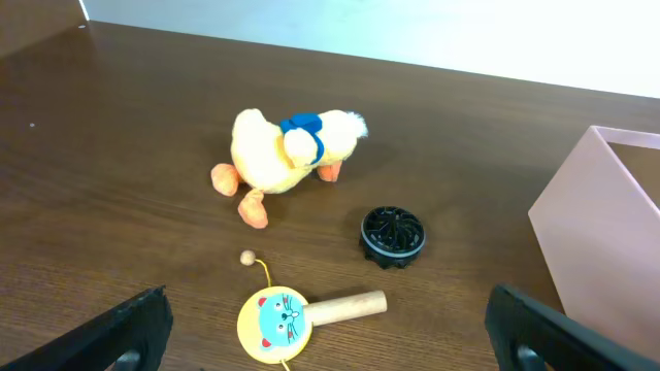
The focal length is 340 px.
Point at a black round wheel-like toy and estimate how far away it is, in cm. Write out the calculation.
Position in the image: (393, 237)
Opposite edges: (361, 237), (425, 237)
Apparent size = 425 - 361 = 64 px
Real size ≈ 5.1 cm
Distance from the camera = focal length · real size / apparent size = 340 · 5.1 / 64 = 27.1 cm
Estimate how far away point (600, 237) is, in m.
0.230
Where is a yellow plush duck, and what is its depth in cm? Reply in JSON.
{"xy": [281, 150], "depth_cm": 28.0}
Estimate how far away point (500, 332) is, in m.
0.089
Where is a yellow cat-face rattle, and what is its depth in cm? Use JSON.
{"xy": [278, 317], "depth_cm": 22.1}
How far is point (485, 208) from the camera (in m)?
0.330
